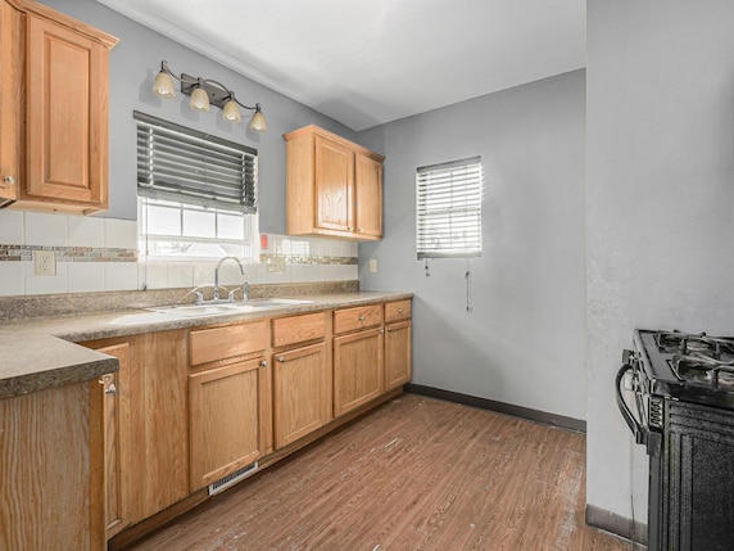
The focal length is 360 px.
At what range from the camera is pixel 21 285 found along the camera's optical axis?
1762 millimetres

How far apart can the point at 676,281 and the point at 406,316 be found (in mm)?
2132

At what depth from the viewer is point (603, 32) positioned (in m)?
1.54

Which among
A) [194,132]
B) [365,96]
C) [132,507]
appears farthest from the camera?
[365,96]

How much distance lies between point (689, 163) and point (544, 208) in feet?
4.34

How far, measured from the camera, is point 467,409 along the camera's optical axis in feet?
9.89

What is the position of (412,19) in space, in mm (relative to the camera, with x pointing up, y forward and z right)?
(1509, 2123, 273)

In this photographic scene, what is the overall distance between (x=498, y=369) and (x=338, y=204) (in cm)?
192

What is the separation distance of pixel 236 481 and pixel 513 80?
3.29m

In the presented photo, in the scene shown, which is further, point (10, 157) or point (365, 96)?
point (365, 96)

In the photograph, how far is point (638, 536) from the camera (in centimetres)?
144

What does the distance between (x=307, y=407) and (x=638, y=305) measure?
189 cm

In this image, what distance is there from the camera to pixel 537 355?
275cm

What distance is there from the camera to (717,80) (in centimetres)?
132

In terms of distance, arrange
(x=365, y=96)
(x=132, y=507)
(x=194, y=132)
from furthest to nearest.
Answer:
(x=365, y=96) > (x=194, y=132) > (x=132, y=507)

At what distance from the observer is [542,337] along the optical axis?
2.72 meters

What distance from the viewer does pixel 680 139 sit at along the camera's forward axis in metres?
1.39

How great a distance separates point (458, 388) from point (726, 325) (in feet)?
6.80

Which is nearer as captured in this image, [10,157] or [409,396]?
[10,157]

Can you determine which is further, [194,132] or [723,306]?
[194,132]

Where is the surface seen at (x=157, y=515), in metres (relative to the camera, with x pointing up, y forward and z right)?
(-1.09, 1.68, -0.95)

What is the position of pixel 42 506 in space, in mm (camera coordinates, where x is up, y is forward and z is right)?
(-527, 857, -737)

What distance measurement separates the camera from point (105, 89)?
1.75 meters
